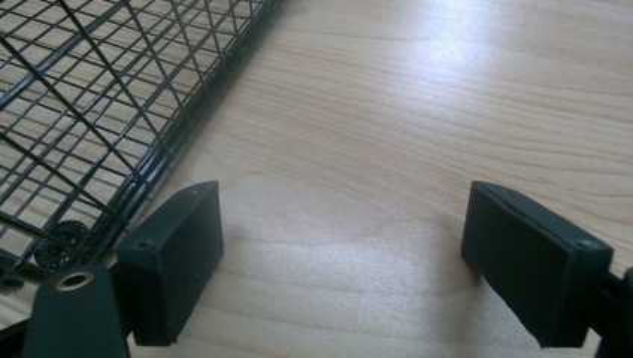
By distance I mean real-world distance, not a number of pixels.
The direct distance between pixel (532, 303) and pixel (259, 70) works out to 5.0 in.
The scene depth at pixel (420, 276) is 3.9 in.
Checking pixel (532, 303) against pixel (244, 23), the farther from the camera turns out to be pixel (244, 23).
